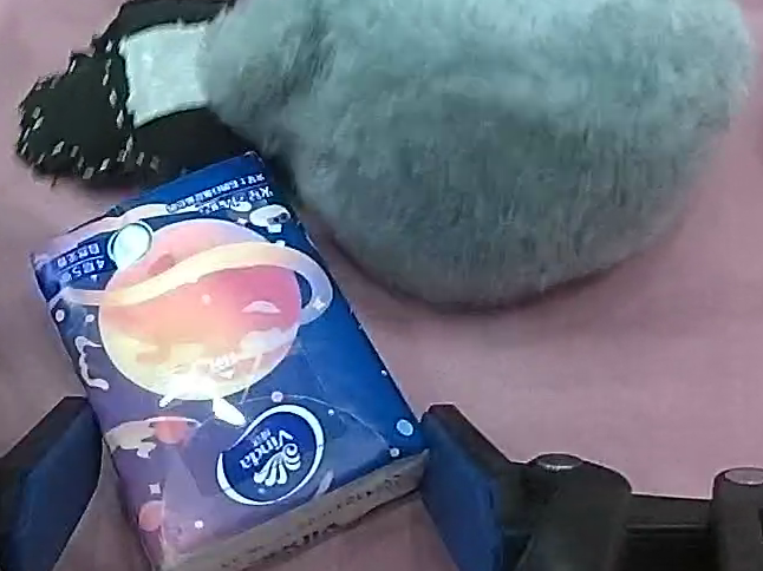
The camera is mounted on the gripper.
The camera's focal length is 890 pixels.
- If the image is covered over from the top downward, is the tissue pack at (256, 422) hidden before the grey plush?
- no
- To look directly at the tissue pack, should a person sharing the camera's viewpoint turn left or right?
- left
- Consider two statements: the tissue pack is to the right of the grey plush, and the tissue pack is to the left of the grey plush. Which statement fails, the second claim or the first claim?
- the first claim
